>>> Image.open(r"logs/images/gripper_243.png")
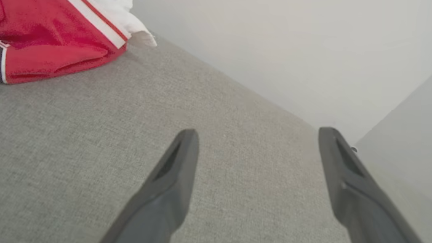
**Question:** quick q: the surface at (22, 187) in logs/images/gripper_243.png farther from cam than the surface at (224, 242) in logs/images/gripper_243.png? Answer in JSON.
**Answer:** {"result": false}

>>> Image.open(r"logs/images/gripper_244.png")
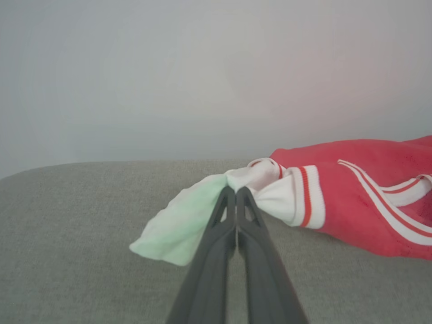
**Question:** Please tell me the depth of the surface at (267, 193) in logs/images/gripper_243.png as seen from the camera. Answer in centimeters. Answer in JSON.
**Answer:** {"result_cm": 27.3}

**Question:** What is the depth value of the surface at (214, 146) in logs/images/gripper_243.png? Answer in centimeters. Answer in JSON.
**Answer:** {"result_cm": 28.0}

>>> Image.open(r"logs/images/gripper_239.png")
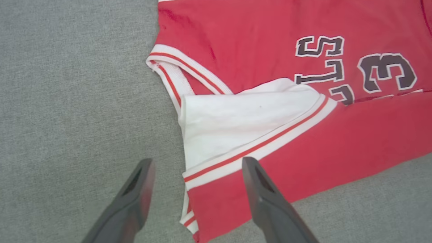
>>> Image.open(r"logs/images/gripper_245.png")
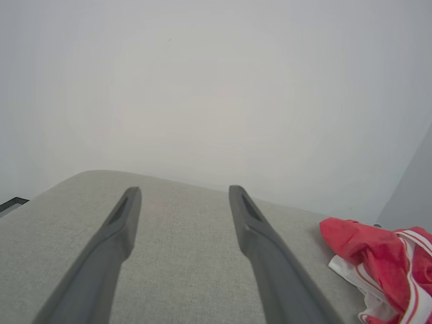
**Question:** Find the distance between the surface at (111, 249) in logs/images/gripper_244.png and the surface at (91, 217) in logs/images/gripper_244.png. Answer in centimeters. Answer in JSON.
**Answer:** {"result_cm": 4.3}

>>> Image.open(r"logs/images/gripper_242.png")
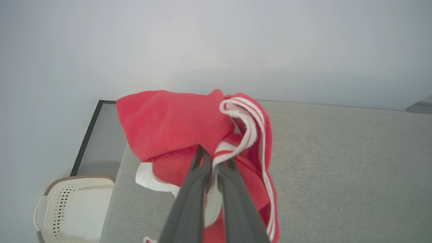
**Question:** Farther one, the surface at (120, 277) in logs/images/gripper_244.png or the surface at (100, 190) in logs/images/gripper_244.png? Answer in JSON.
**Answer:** {"result": "surface at (100, 190) in logs/images/gripper_244.png"}

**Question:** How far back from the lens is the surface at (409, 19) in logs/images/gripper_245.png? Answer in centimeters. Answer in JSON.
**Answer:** {"result_cm": 51.2}

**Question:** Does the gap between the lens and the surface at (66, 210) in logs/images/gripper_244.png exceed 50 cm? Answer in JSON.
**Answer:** {"result": false}

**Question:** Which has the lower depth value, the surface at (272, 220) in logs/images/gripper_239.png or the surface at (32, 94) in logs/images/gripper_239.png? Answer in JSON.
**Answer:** {"result": "surface at (272, 220) in logs/images/gripper_239.png"}

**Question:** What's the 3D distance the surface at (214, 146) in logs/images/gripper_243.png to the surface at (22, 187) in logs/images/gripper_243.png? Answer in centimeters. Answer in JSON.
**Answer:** {"result_cm": 14.1}

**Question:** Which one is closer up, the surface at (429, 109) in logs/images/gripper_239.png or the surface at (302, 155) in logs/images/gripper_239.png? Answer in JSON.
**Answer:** {"result": "surface at (302, 155) in logs/images/gripper_239.png"}

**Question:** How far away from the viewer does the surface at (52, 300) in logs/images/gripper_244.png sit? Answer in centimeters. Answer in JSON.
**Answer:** {"result_cm": 19.6}

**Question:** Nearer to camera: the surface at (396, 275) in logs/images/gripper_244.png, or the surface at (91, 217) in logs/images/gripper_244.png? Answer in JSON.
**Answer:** {"result": "surface at (396, 275) in logs/images/gripper_244.png"}

